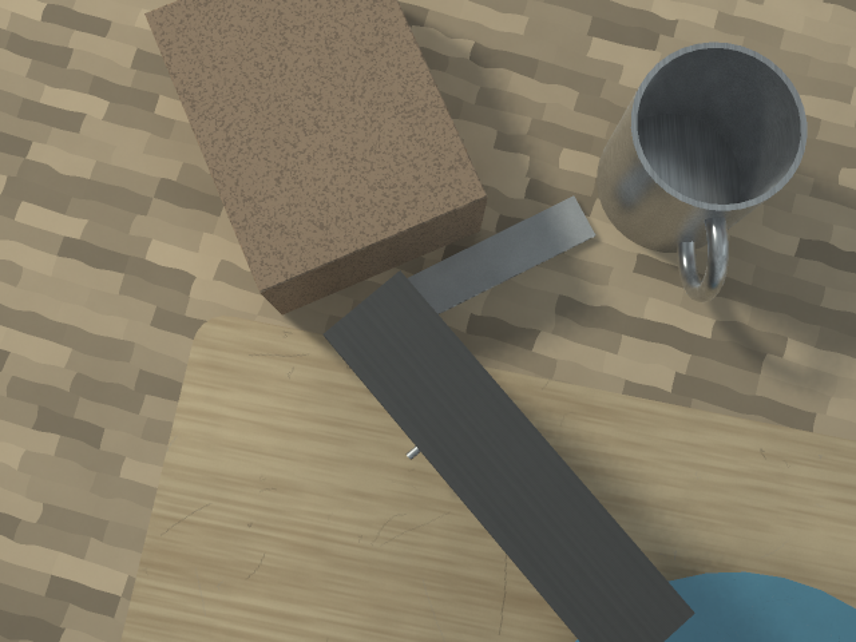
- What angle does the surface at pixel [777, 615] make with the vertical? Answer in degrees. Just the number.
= 78
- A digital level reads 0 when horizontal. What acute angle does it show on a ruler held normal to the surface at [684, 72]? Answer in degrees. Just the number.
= 0
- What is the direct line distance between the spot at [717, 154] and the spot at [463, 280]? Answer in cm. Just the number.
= 16.5
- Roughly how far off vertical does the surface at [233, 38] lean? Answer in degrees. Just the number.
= 90
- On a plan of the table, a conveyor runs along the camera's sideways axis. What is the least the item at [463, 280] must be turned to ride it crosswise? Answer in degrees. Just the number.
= 63
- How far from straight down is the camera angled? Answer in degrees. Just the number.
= 9
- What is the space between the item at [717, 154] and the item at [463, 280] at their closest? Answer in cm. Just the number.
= 1.2
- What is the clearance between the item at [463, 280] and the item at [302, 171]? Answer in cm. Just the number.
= 0.6
